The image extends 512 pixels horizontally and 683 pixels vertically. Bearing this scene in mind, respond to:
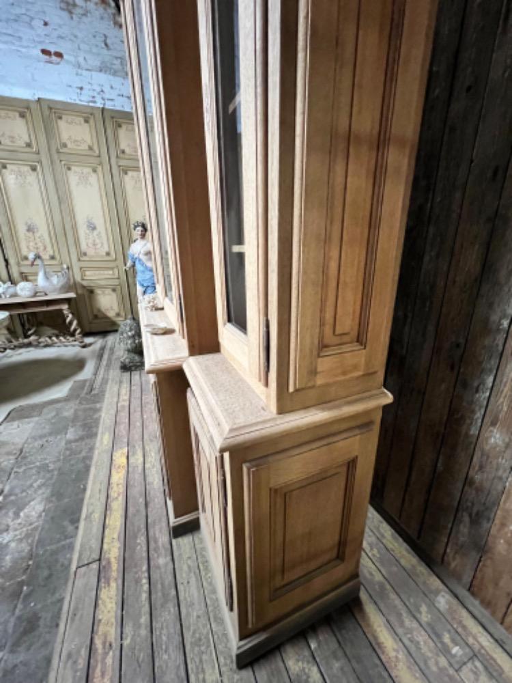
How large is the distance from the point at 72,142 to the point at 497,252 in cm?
471

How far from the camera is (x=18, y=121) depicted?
11.3 ft

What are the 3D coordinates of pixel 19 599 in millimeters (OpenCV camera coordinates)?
(-930, 1013, 1148)

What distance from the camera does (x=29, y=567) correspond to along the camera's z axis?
1.26m

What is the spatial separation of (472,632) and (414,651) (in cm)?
23

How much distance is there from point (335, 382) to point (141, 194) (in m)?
4.41

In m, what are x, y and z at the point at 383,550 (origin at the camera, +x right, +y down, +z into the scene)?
(0.56, 0.92, 1.29)

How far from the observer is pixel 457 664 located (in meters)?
0.93

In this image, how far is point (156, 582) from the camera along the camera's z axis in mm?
1161

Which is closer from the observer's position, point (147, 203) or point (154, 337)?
point (154, 337)

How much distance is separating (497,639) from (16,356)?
4723 millimetres

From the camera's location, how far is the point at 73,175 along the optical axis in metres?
3.79

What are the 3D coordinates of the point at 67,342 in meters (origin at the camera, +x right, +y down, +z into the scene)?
(-2.56, 0.01, 3.97)

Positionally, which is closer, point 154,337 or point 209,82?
point 209,82

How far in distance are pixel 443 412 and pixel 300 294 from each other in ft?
2.74

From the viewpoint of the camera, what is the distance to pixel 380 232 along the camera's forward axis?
2.08ft

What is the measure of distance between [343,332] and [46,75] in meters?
4.73

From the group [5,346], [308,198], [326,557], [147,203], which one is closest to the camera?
[308,198]

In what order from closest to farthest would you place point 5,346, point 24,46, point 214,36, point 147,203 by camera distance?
point 214,36
point 147,203
point 24,46
point 5,346

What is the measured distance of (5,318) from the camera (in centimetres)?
319

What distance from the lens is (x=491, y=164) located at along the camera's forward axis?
2.72 ft

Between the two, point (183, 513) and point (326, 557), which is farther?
point (183, 513)

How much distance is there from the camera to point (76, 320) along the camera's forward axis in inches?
158
